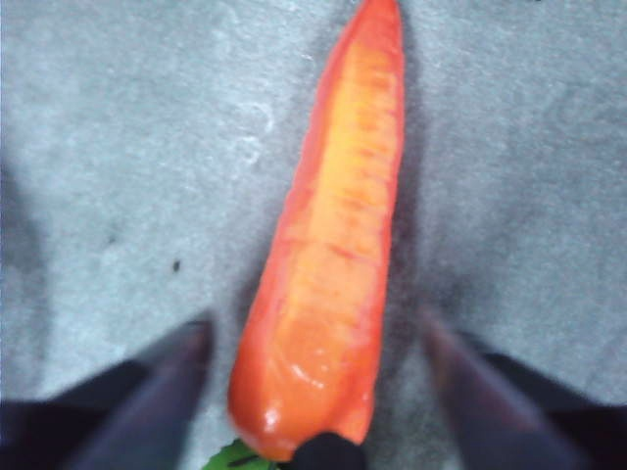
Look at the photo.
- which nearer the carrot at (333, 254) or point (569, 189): the carrot at (333, 254)
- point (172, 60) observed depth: 15.6 cm
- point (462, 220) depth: 14.2 cm
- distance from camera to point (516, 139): 14.4 cm
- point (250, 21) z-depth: 15.6 cm
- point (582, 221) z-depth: 13.9 cm
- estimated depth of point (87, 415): 7.0 cm
